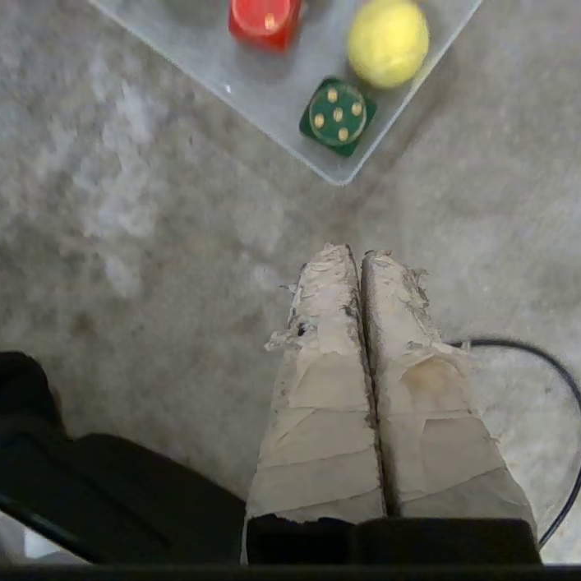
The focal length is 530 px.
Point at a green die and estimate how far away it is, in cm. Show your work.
Location: (338, 117)
Edges: (321, 144), (353, 85)
Size in the image = √((353 − 321)² + (144 − 85)²) = 67 px
Actual size ≈ 5.0 cm
Depth = focal length × actual size ÷ size in the image = 530 × 5.0 ÷ 67 = 39.6 cm
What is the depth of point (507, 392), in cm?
50.9
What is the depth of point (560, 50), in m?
0.442
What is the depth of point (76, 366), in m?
0.527
